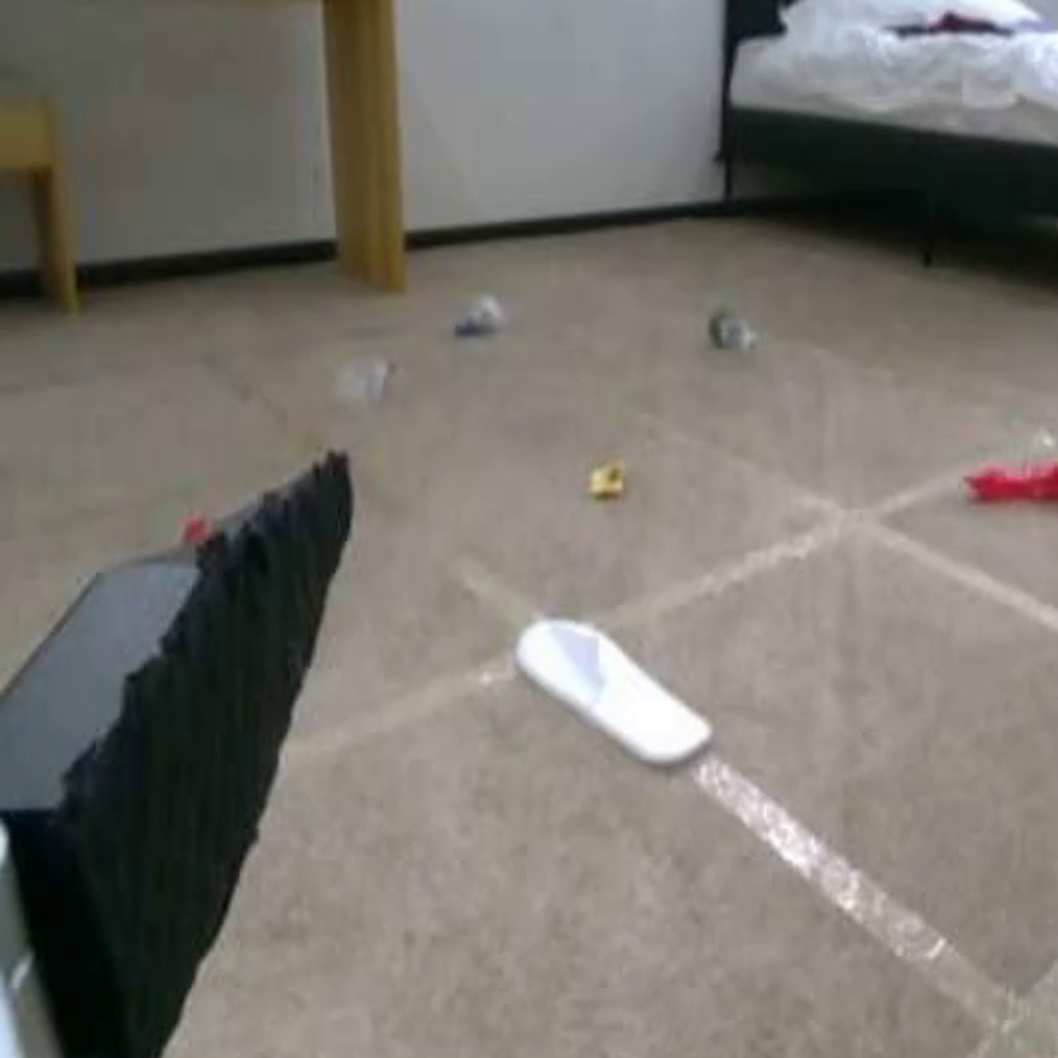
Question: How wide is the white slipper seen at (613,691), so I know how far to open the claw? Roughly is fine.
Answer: Looks like 9 cm.

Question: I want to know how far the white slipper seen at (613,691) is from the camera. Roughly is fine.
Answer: Roughly 106 cm.

